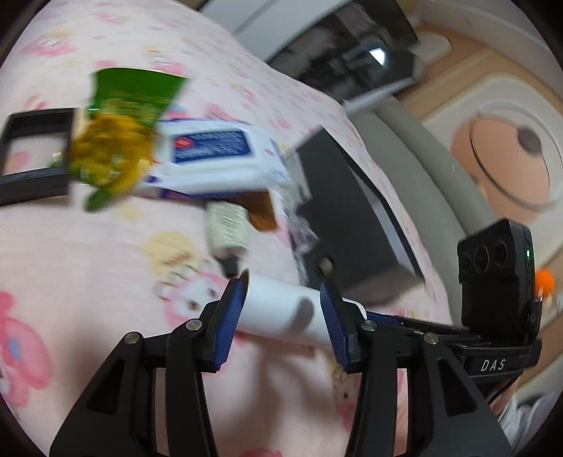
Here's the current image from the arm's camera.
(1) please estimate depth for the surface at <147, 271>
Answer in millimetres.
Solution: 115 millimetres.
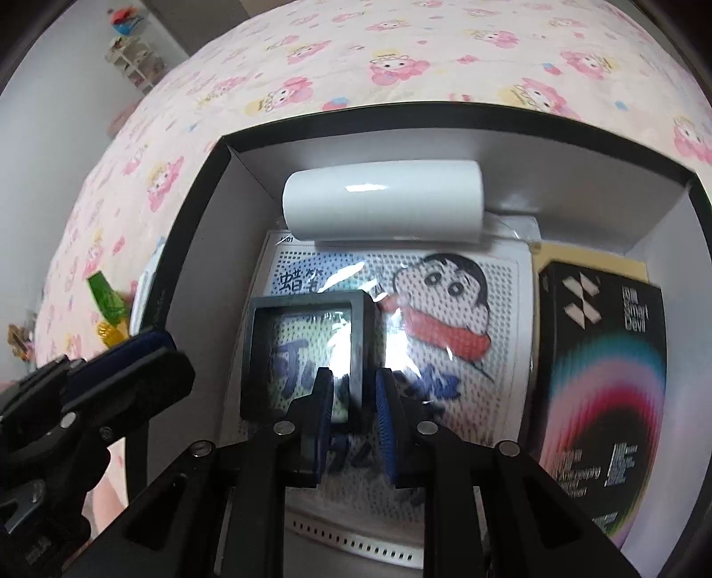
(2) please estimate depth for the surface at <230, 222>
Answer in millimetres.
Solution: 149 millimetres.
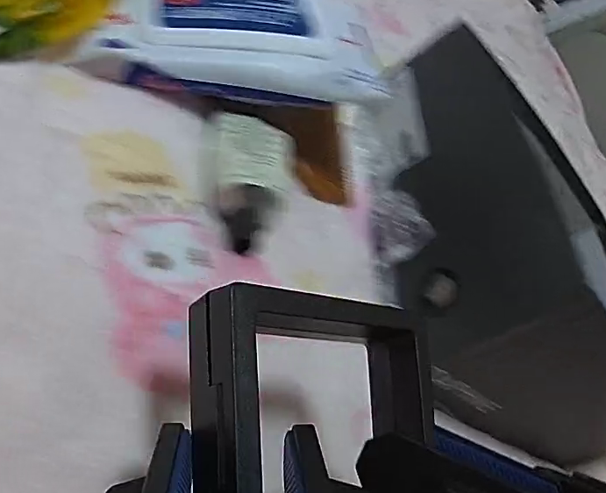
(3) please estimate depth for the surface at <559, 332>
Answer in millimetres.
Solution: 234 millimetres.
